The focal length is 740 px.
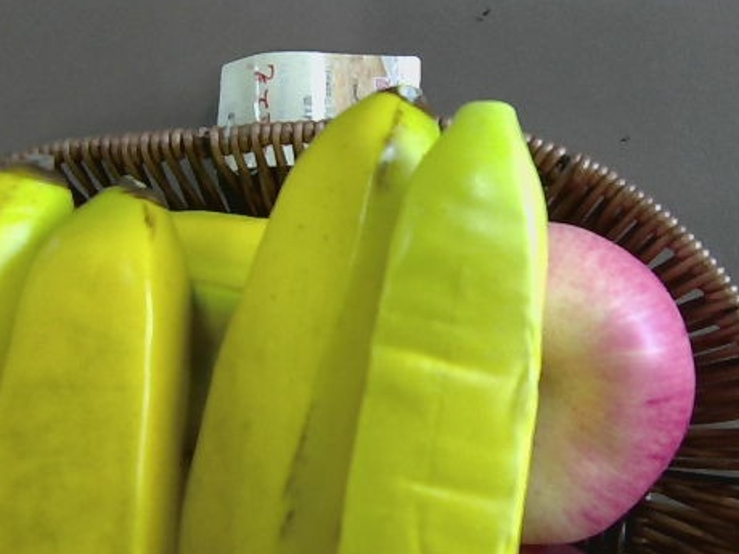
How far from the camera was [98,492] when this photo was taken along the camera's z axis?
15.1 cm

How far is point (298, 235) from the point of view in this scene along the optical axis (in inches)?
6.62

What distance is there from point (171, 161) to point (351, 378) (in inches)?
4.42

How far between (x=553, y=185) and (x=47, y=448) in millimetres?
146

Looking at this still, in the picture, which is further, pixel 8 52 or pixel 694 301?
pixel 8 52

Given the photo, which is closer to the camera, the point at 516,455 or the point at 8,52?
the point at 516,455

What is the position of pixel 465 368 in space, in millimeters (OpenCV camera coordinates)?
(18, 17, 138)

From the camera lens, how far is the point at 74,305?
16.1 centimetres

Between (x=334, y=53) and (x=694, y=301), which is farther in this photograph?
(x=334, y=53)

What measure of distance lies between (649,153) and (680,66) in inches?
1.22

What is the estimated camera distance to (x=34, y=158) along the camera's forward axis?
0.759 feet

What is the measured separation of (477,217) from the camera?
0.144 m

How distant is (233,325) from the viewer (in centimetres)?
17.2

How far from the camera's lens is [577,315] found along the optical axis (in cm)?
16.5

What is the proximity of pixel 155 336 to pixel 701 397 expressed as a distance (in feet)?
0.507

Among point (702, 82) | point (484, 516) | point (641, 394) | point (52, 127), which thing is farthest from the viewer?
point (52, 127)

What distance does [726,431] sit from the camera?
0.210 meters

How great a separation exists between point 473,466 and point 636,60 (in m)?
0.174

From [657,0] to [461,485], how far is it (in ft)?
0.634

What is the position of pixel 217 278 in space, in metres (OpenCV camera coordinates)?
(-0.040, 0.000, 0.196)

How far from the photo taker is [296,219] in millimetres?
170

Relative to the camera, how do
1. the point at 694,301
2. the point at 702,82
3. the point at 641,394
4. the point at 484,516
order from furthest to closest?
the point at 702,82 → the point at 694,301 → the point at 641,394 → the point at 484,516

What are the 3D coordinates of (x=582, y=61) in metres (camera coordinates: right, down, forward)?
(0.073, -0.073, 0.253)
